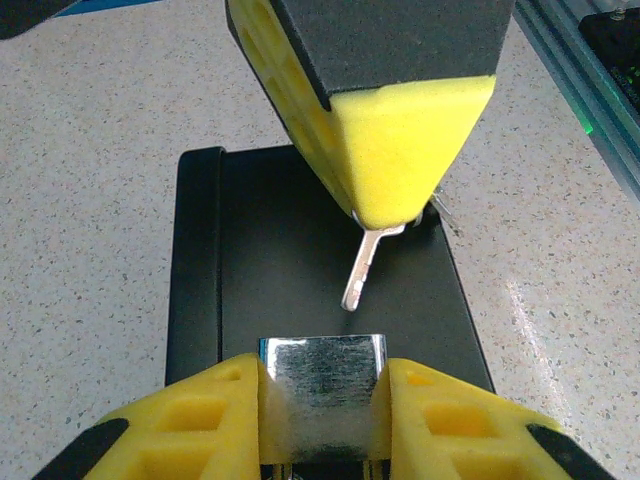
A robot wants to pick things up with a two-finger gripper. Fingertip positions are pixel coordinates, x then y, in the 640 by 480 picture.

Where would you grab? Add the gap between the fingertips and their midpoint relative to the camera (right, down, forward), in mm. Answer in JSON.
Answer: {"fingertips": [[309, 271], [401, 308]], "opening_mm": 27, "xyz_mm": [10, 14, 107]}

